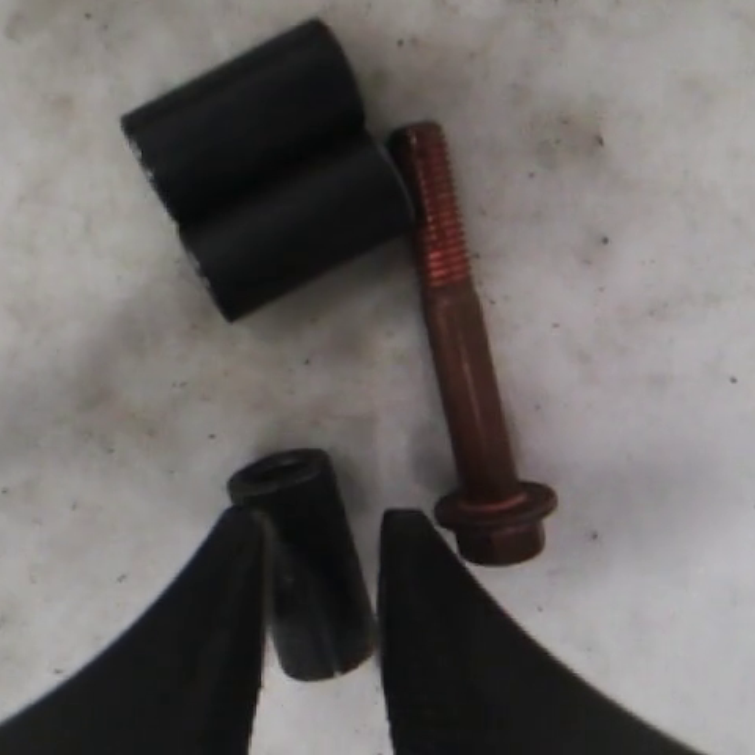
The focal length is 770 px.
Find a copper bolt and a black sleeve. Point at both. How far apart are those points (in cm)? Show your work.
Copper bolt: at (466, 362), depth ≈ 12.7 cm
Black sleeve: at (305, 574), depth ≈ 12.0 cm
Offset across the image ≈ 4.2 cm
Depth offset = 12.7 - 12.0 = 0.7 cm
Distance = √(offset across the image² + depth offset²) = √(4.2² + 0.7²) = 4.3 cm
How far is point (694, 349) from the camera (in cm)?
14.2
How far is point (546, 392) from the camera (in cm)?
14.0
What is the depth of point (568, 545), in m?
0.144
